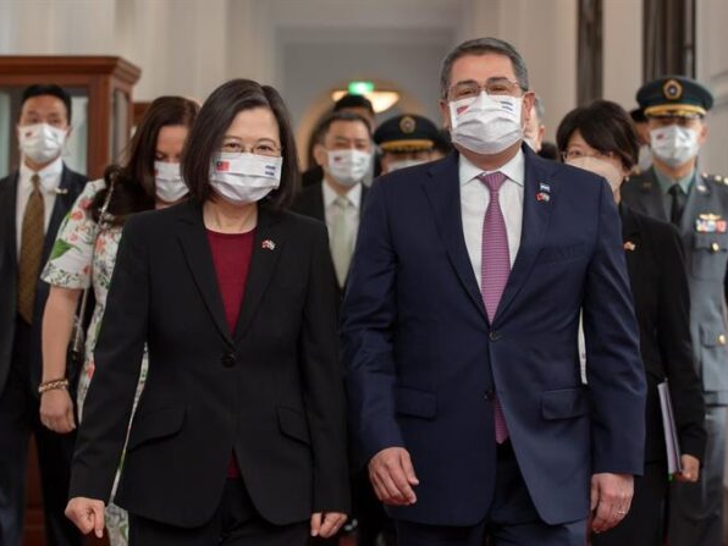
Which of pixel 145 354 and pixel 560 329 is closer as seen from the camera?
pixel 560 329

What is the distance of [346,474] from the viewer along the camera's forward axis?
9.46ft

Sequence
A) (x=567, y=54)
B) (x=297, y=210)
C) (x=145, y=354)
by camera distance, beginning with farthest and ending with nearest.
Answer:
1. (x=567, y=54)
2. (x=297, y=210)
3. (x=145, y=354)

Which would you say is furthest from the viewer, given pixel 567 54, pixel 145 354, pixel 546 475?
pixel 567 54

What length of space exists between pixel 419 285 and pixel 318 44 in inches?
248

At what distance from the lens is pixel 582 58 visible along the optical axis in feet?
30.2

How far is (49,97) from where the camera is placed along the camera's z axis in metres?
5.34

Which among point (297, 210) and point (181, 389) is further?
point (297, 210)

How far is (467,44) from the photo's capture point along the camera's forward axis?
2984 mm

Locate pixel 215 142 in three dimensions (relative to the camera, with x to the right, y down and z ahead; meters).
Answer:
(-0.31, -0.27, 2.94)

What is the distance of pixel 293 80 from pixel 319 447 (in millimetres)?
7935

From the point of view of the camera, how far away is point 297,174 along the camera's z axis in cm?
306

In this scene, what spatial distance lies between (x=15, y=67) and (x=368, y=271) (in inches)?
131

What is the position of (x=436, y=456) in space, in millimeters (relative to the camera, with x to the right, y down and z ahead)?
(148, 374, 2845)

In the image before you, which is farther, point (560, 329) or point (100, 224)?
point (100, 224)

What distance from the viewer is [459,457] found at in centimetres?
282

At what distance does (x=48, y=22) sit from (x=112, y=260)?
10.5 feet

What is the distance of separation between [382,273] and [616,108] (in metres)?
1.19

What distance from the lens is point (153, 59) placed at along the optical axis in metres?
7.08

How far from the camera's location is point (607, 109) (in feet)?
12.5

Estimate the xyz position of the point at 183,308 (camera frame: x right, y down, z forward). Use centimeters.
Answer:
(-36, 7, 284)

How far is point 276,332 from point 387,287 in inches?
9.8

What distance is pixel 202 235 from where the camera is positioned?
2.90 m
